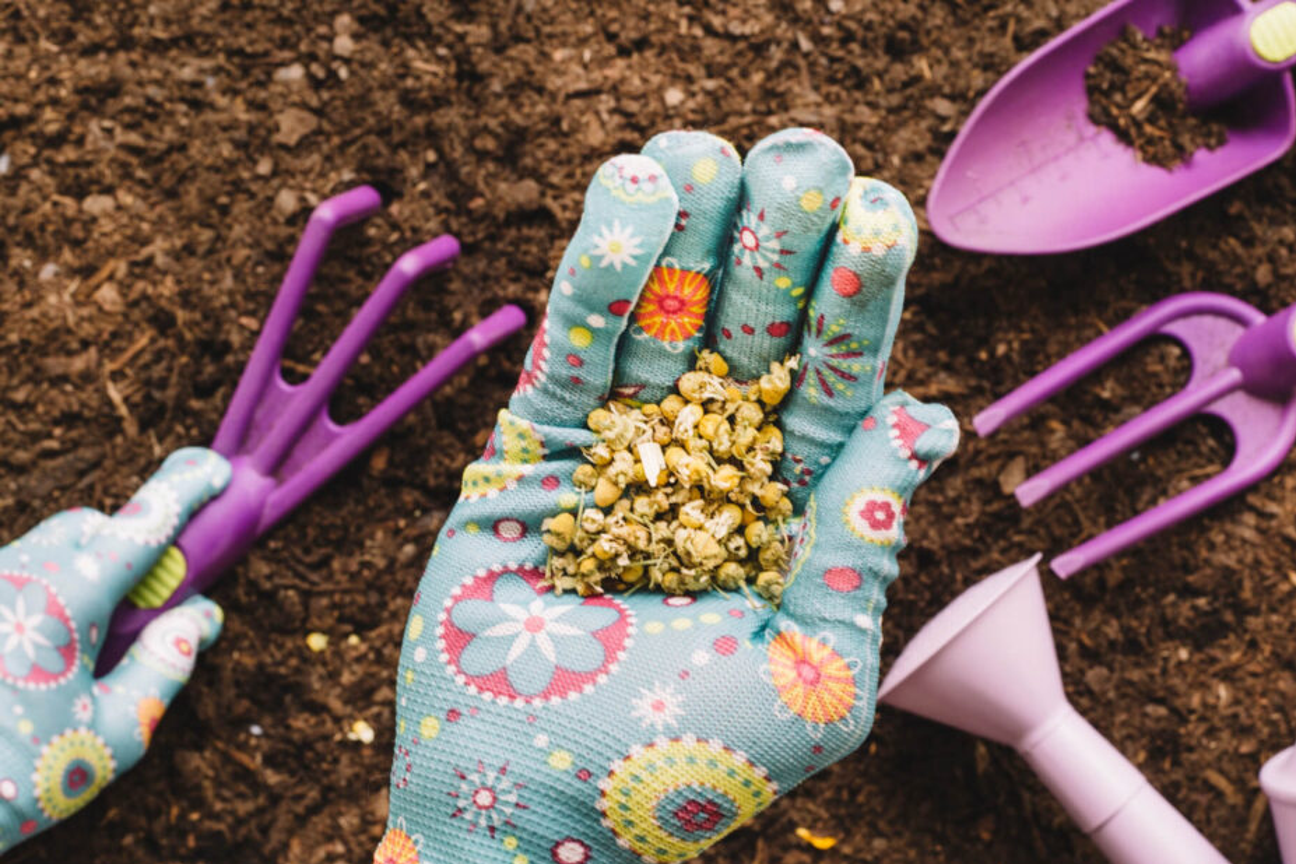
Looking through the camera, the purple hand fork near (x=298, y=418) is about 0.46 meters away.
